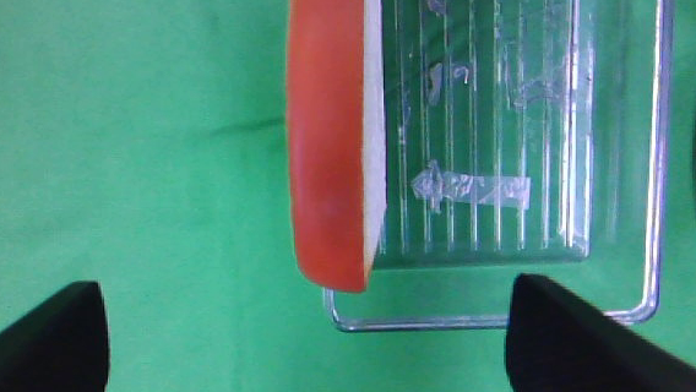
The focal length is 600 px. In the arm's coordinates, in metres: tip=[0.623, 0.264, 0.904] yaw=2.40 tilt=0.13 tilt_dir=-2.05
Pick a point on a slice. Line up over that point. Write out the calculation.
Slice: at (337, 116)
Spot straight below the gripper: (307, 250)
Offset right in the picture ≈ 0.006 m
Offset up in the picture ≈ 0.037 m
Picture right, in the arm's axes = (cos(yaw), sin(yaw)) = (cos(2.40), sin(2.40)) = (-0.737, 0.675)
Picture up, in the arm's axes = (-sin(yaw), cos(yaw)) = (-0.675, -0.737)
Move = offset right × picture right + offset up × picture up = 0.006 × (-0.737, 0.675) + 0.037 × (-0.675, -0.737) = (-0.029, -0.023) m
Target = tip + move = (0.623, 0.264) + (-0.029, -0.023) = (0.594, 0.241) m
Distance to move = √((-0.029)² + (-0.023)²) = 0.037 m
Already lined up (within 0.02 m)? 0.037 ≥ 0.02, so no
